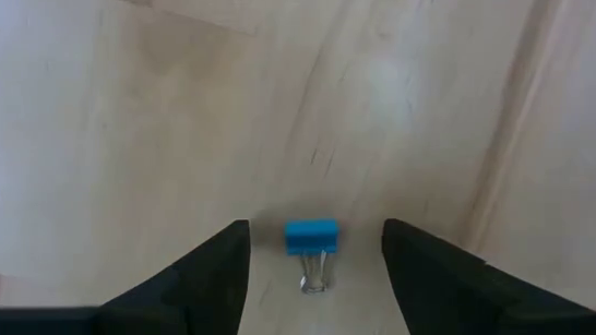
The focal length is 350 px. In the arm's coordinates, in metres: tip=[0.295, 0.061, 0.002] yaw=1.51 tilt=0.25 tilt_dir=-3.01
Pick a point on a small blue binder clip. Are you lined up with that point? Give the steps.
Small blue binder clip: pixel (312, 236)
Where the gripper would land: (318, 233)
Offset right in the picture ≈ -0.002 m
Offset up in the picture ≈ 0.002 m
Picture right, in the arm's axes = (cos(yaw), sin(yaw)) = (cos(1.51), sin(1.51)) = (0.061, 0.998)
Picture up, in the arm's axes = (-sin(yaw), cos(yaw)) = (-0.998, 0.061)
Move = offset right × picture right + offset up × picture up = -0.002 × (0.061, 0.998) + 0.002 × (-0.998, 0.061) = (-0.002, -0.002) m
New position = tip + move = (0.295, 0.061) + (-0.002, -0.002) = (0.293, 0.059) m
Length of the move = √((-0.002)² + (-0.002)²) = 0.003 m
Lined up (within 0.02 m)? 0.003 < 0.02, so yes
